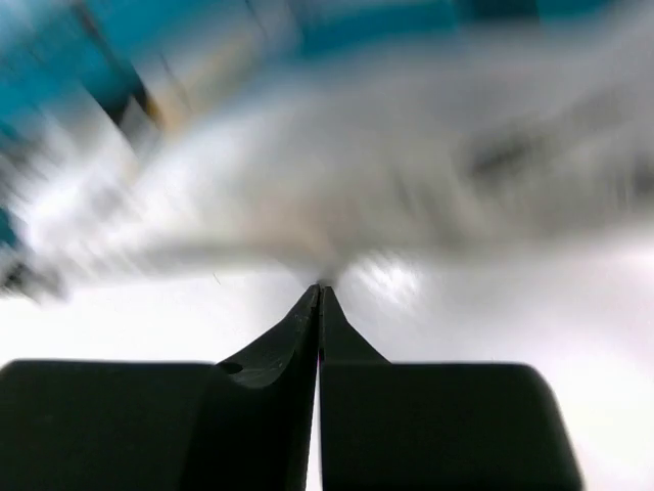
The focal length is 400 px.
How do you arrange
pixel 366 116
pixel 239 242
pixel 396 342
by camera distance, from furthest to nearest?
1. pixel 396 342
2. pixel 239 242
3. pixel 366 116

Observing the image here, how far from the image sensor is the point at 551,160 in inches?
4.75

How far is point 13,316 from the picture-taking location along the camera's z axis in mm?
164

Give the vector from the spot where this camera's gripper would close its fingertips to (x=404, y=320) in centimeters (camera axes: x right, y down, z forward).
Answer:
(3.3, 1.2, 1.1)

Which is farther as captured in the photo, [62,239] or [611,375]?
[611,375]

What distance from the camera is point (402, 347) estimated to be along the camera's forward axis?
169 mm

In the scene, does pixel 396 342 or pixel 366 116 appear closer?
pixel 366 116

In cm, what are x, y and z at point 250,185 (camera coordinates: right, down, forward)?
(-2.7, -1.8, 12.9)

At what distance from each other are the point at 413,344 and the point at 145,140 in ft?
0.410

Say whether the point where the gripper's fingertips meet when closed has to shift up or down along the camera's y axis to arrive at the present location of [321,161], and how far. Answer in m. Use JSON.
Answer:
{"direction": "up", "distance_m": 0.044}

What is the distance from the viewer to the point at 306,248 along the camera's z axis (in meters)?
0.142

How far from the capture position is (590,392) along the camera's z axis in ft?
0.601

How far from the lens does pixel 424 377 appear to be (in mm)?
34

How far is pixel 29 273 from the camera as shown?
15.0cm

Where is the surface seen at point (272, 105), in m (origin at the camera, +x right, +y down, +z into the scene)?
(-0.018, -0.039, 0.114)

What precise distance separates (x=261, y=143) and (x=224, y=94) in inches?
0.67

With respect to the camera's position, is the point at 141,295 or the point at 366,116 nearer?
the point at 366,116

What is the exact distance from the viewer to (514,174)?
0.406 feet

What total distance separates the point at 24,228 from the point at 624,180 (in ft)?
0.656

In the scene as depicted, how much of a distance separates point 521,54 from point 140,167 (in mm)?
115

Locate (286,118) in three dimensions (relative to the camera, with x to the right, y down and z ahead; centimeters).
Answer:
(-1.4, -3.6, 11.6)

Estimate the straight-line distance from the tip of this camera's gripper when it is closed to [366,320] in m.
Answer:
0.024

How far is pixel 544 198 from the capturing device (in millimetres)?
128

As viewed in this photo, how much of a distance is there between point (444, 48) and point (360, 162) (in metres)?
0.038

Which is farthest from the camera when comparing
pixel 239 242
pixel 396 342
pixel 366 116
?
pixel 396 342

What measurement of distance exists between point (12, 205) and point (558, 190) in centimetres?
17.9

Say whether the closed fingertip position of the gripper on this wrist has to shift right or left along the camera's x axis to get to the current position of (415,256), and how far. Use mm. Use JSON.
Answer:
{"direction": "right", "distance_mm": 34}
